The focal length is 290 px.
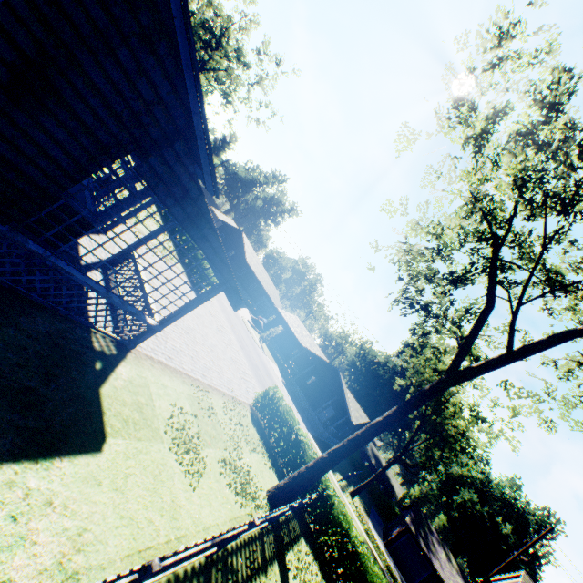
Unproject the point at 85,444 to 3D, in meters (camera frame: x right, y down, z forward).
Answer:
(-3.74, 2.79, 5.29)

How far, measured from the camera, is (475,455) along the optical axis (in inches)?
2731

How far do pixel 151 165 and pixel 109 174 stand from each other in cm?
95

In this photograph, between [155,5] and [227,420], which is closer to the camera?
[155,5]

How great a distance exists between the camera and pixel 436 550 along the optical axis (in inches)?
1260

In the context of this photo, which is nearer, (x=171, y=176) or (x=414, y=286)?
(x=171, y=176)

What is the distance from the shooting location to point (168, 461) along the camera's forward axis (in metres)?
7.16

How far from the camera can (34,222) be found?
568 cm

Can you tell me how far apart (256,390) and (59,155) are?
17.7 m

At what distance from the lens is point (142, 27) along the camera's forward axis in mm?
4211

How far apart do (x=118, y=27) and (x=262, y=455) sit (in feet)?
48.6

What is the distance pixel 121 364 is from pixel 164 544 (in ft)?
13.7

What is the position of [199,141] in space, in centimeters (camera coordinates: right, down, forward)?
(-162, -265, 516)

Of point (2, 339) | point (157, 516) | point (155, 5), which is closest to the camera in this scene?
point (155, 5)

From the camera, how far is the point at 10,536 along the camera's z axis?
3572 mm

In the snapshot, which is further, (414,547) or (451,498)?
(451,498)

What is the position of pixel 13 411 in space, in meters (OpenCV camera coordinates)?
(-4.28, 1.84, 4.48)

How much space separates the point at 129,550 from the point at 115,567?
379 millimetres

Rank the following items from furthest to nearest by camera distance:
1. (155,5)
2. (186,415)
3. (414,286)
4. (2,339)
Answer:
(414,286), (186,415), (2,339), (155,5)

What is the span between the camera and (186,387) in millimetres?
10469

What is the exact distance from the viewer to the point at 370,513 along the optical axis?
37.7 metres

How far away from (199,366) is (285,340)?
35.1m

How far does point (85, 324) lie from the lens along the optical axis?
24.0 feet
